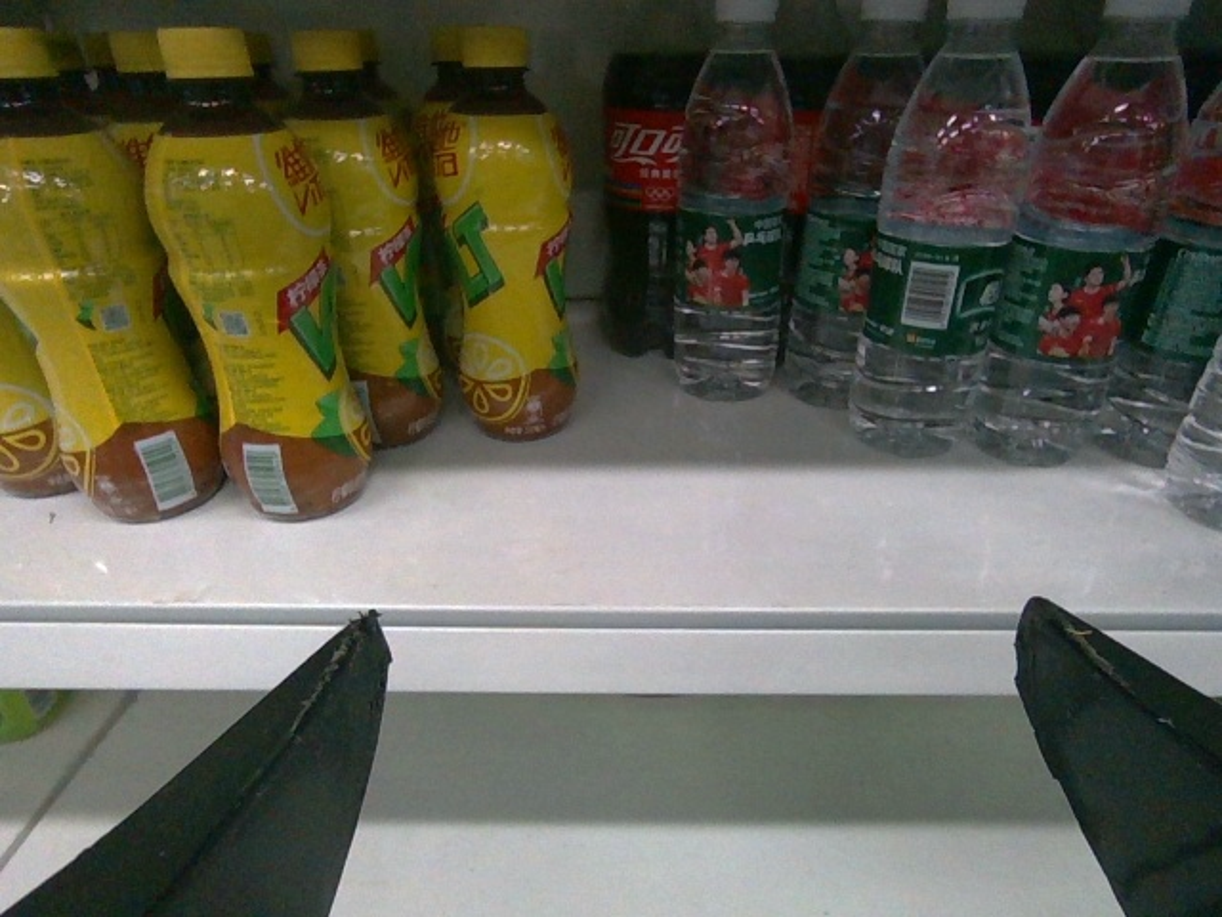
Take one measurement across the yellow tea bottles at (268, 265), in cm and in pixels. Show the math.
Actual size ≈ 6.1 cm
Opposite edges: (180, 291), (330, 247)
Size in pixels = √((330 - 180)² + (291 - 247)²) = 156 px
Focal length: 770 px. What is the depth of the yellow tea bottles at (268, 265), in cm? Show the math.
Depth = focal length · actual size / size in pixels = 770 · 6.1 / 156 = 30.1 cm
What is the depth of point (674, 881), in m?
0.475
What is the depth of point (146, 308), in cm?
32.1
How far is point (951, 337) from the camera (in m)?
0.378
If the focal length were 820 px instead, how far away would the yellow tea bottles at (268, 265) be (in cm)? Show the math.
Depth = focal length · actual size / size in pixels = 820 · 6.1 / 156 = 32.1 cm
